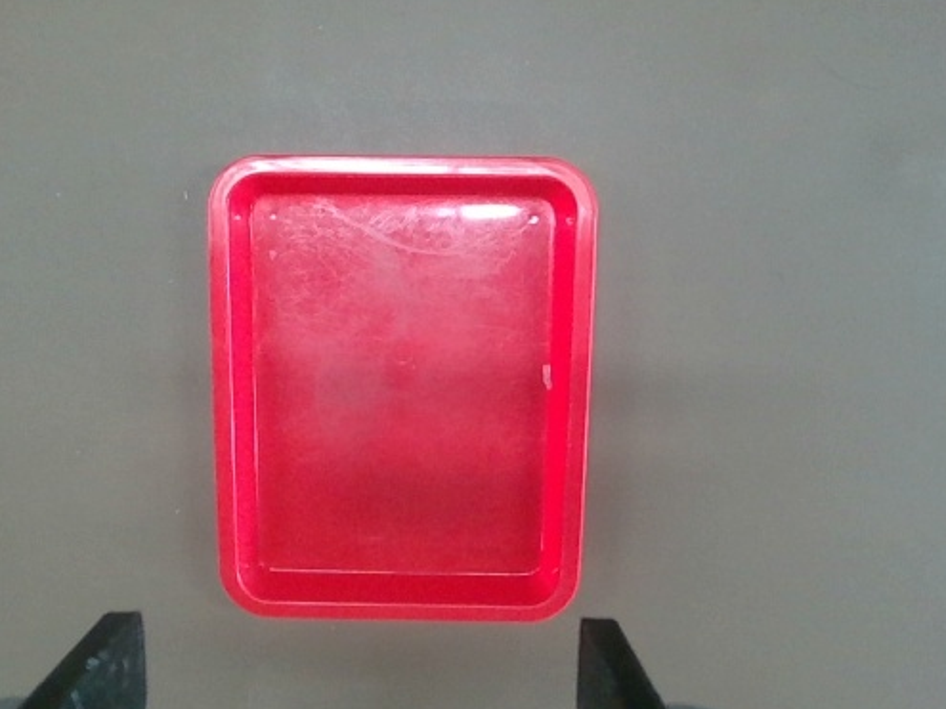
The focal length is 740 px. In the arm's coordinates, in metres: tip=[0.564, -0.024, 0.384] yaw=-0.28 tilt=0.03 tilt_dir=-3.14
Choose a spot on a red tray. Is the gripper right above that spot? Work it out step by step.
Red tray: at (402, 299)
Spot straight below the gripper: (412, 380)
Error right in the picture ≈ -0.007 m
Error up in the picture ≈ 0.059 m
Picture right, in the arm's axes = (cos(yaw), sin(yaw)) = (cos(-0.28), sin(-0.28)) = (0.961, -0.276)
Picture up, in the arm's axes = (-sin(yaw), cos(yaw)) = (0.276, 0.961)
Move = error right × picture right + error up × picture up = -0.007 × (0.961, -0.276) + 0.059 × (0.276, 0.961) = (0.010, 0.059) m
Goal = tip + move = (0.564, -0.024) + (0.010, 0.059) = (0.574, 0.035) m
Length of the move = √(0.010² + 0.059²) = 0.060 m
Lined up (within 0.02 m)? 0.060 ≥ 0.02, so no
